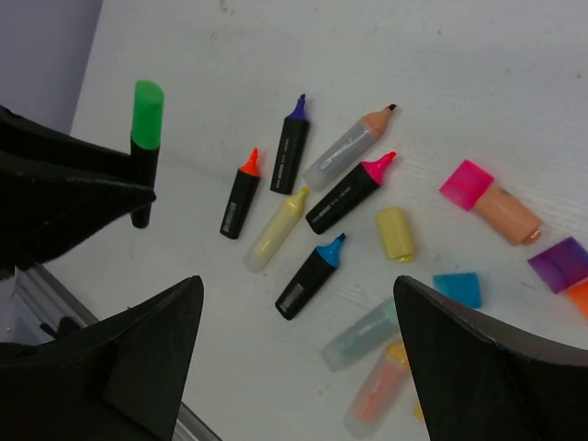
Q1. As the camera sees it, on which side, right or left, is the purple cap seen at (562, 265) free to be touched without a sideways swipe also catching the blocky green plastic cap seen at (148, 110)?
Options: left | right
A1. right

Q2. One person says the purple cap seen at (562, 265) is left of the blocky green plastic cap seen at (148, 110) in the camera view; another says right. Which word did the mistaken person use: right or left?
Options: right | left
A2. left

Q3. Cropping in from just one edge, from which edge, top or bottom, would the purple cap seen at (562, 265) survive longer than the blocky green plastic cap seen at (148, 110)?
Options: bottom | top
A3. top

